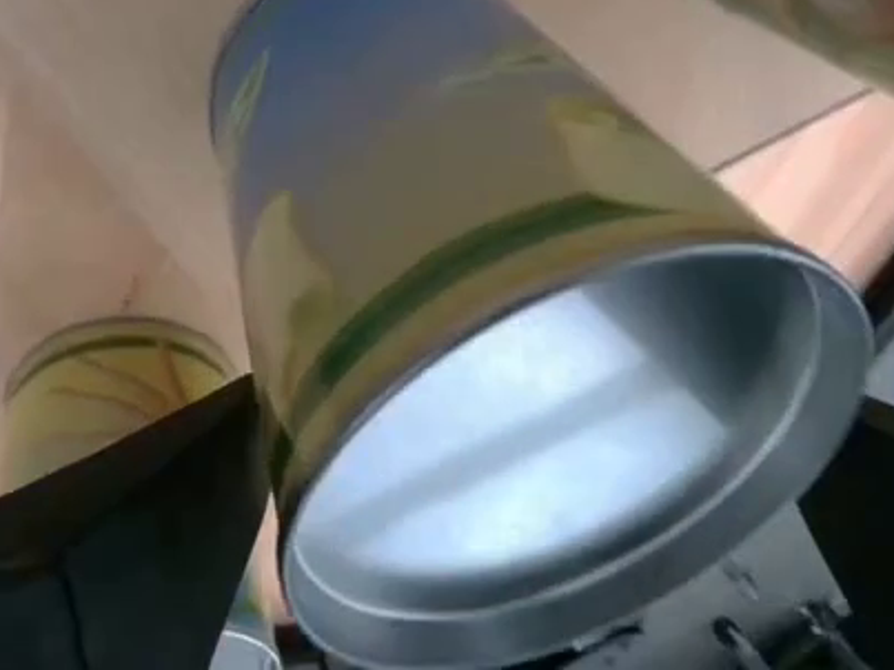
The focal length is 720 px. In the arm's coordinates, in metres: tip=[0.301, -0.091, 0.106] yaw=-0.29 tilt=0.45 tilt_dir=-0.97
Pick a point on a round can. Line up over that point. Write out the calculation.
Round can: pixel (123, 369)
Where the gripper would land: (540, 395)
Error right in the image ≈ -0.075 m
Error up in the image ≈ -0.056 m, ignoring height (the point only appears above the landing spot because of the viewpoint)
Image right, in the arm's axes = (cos(yaw), sin(yaw)) = (cos(-0.29), sin(-0.29)) = (0.958, -0.286)
Image up, in the arm's axes = (-sin(yaw), cos(yaw)) = (0.286, 0.958)
Move = error right × image right + error up × image up = -0.075 × (0.958, -0.286) + (-0.056) × (0.286, 0.958) = (-0.088, -0.032) m
Goal = tip + move = (0.301, -0.091) + (-0.088, -0.032) = (0.213, -0.123) m
Length of the move = √((-0.088)² + (-0.032)²) = 0.094 m
Already lined up (within 0.02 m)? 0.094 ≥ 0.02, so no
